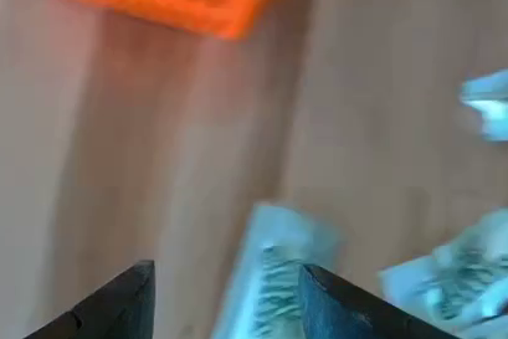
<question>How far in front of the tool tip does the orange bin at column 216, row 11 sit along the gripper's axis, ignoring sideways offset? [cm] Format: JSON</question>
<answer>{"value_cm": 5.3}</answer>
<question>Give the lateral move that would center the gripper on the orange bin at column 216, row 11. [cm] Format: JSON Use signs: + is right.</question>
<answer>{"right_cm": -0.3}</answer>
